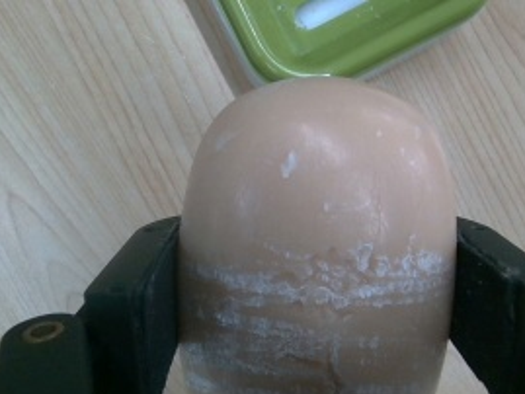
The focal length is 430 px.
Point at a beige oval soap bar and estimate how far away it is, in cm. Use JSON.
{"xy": [319, 217], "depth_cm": 7.5}
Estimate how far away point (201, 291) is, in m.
0.084
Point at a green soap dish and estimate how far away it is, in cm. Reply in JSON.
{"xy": [291, 38], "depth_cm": 14.0}
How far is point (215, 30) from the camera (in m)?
0.165
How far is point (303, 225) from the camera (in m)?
0.075
